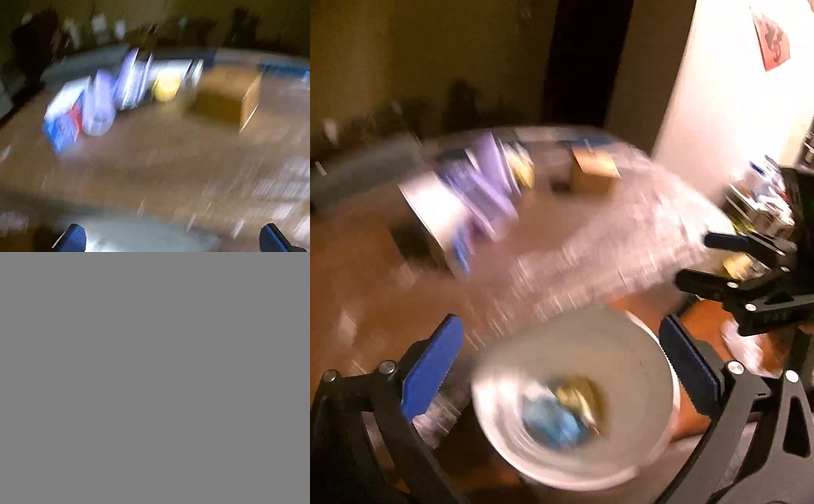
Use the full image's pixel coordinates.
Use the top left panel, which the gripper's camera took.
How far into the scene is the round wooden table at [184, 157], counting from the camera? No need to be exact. 214 millimetres
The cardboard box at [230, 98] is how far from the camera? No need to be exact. 230 millimetres
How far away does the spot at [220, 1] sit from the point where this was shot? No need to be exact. 1550 millimetres
